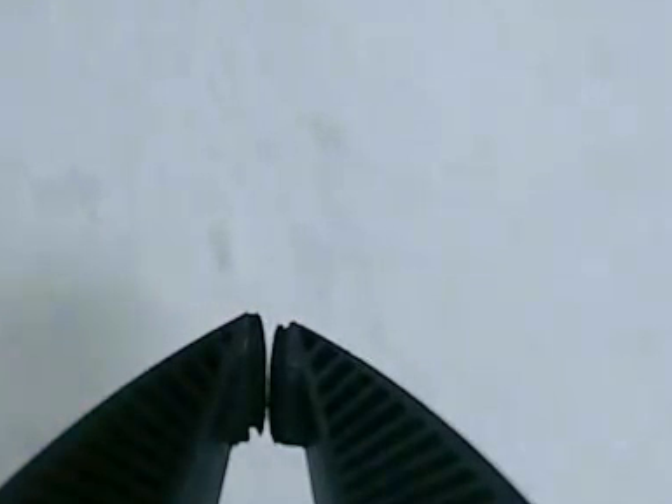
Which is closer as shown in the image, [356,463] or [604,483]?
[356,463]

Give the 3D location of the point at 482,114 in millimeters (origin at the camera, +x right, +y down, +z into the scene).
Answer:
(38, -36, 209)

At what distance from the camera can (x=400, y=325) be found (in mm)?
203

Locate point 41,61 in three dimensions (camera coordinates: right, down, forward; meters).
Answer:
(-0.080, -0.052, 0.212)

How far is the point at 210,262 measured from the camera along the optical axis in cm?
20.5

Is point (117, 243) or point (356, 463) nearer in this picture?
point (356, 463)

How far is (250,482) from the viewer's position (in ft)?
0.654

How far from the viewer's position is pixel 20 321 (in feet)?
0.670

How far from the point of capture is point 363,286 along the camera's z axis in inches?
8.05

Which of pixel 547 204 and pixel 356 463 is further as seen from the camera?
pixel 547 204

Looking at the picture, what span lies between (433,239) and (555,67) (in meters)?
0.056

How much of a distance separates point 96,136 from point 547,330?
0.128 metres

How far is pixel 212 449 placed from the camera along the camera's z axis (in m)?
0.108

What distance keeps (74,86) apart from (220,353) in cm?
11.8

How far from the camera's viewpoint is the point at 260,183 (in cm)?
20.8

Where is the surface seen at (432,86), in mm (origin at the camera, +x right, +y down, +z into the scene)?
(25, -44, 210)

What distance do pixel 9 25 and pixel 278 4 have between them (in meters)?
0.074

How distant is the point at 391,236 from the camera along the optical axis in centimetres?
20.6

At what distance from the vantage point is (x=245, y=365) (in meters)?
0.125

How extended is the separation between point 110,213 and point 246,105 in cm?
4.6

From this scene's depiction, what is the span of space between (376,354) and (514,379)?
3.5 centimetres
